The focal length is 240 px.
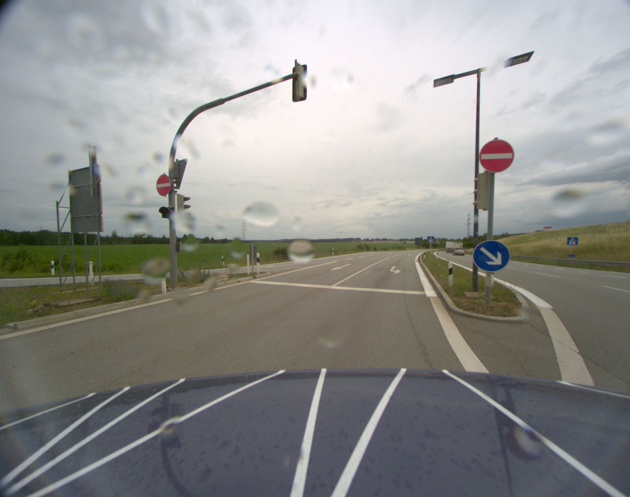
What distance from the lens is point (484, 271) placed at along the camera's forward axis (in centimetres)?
535

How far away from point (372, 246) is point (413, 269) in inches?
1954

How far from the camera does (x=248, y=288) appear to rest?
369 inches

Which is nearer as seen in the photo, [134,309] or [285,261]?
[134,309]

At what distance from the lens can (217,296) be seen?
26.6 feet

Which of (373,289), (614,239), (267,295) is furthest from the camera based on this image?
(614,239)

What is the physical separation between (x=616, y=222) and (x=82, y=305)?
7348 centimetres

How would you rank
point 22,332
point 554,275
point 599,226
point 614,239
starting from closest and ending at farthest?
point 22,332, point 554,275, point 614,239, point 599,226

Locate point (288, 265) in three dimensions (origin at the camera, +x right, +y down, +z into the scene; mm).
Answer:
(-2052, 1432, 19383)

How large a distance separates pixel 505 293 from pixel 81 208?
48.5 ft

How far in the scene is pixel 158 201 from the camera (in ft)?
26.9

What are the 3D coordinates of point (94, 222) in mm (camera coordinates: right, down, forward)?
(-7672, -891, 8598)

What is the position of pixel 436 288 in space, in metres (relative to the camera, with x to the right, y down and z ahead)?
(4.54, 1.51, 8.58)

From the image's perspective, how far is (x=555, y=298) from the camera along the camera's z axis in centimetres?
733

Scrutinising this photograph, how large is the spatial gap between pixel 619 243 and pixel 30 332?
46987mm

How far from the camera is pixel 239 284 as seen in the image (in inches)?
402

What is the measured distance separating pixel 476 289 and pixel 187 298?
34.2 feet

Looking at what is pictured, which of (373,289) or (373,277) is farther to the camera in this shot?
(373,277)

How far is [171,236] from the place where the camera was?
28.0 ft

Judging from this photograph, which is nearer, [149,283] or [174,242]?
[174,242]

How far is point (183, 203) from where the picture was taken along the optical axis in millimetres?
8812

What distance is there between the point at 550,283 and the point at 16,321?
18478 mm

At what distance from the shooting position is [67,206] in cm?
924
